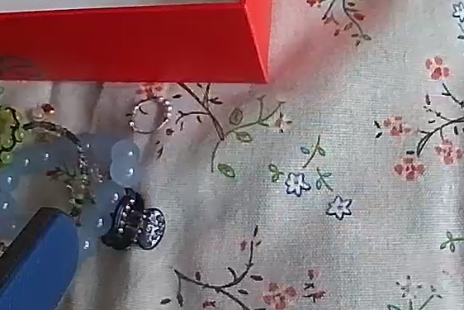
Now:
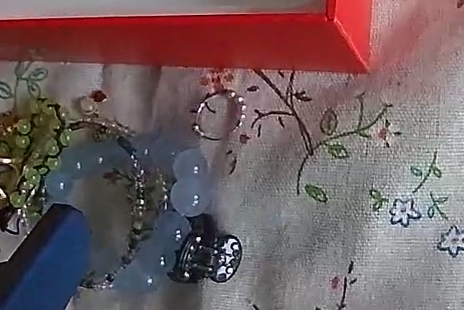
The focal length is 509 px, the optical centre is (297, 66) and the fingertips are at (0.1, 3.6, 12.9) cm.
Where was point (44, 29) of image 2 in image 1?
[14, 28]
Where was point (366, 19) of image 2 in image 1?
[266, 43]
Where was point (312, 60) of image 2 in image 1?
[224, 70]
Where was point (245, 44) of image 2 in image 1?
[174, 56]
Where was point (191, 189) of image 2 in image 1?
[125, 166]
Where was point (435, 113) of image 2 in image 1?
[318, 107]
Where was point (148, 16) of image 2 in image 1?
[104, 8]
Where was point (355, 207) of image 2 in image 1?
[258, 180]
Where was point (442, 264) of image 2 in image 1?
[331, 226]
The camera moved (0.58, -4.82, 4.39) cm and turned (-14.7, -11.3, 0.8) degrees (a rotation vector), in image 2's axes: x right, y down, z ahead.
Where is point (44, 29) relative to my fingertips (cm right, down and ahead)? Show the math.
Match in image 1: (14, 28)
Lens distortion: large, but it mostly cancels out here
With the camera's turn undone = (14, 28) rotated by (14.7, 11.3, -0.8) degrees = (122, -97)
Shift in y = -97 − 29 = -126 px
Pixels from centre = -97 − 66 = -163 px
Depth = (focal length × move down − pixels from centre × move ahead) ÷ shift = (509 × (-4.82) − (-163) × 4.39) ÷ (-126) = (-2453.38 − (-715.57)) ÷ (-126) = -1737.81 ÷ (-126) = 13.8 cm
Right of the camera ≈ -7.6 cm
Down from the camera ≈ -1.1 cm
From the fingertips = (right, down, depth) − fingertips = (-7.6, -1.1, 13.8) − (0.1, 3.6, 12.9) = (-7.7, -4.7, 0.9) cm
Would closing now pinch that exact spot? no
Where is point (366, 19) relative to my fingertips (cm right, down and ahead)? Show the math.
Match in image 1: (266, 43)
Lens distortion: small
With the camera's turn undone = (266, 43) rotated by (14.7, 11.3, -0.8) degrees = (367, -94)
Shift in y = -94 − 19 = -113 px
Pixels from centre = -94 − 66 = -160 px
Depth = (focal length × move down − pixels from centre × move ahead) ÷ shift = (509 × (-4.82) − (-160) × 4.39) ÷ (-113) = (-2453.38 − (-702.4)) ÷ (-113) = -1750.98 ÷ (-113) = 15.5 cm
Right of the camera = (x − centre x) × depth ÷ focal length = (366 − 297) × 15.5 ÷ 509 = 2.1 cm
Down from the camera = (y − centre y) × depth ÷ focal length = (19 − 66) × 15.5 ÷ 509 = -1.4 cm
From the fingertips = (right, down, depth) − fingertips = (2.1, -1.4, 15.5) − (0.1, 3.6, 12.9) = (2.0, -5.0, 2.6) cm
Would closing now pinch that exact spot? no
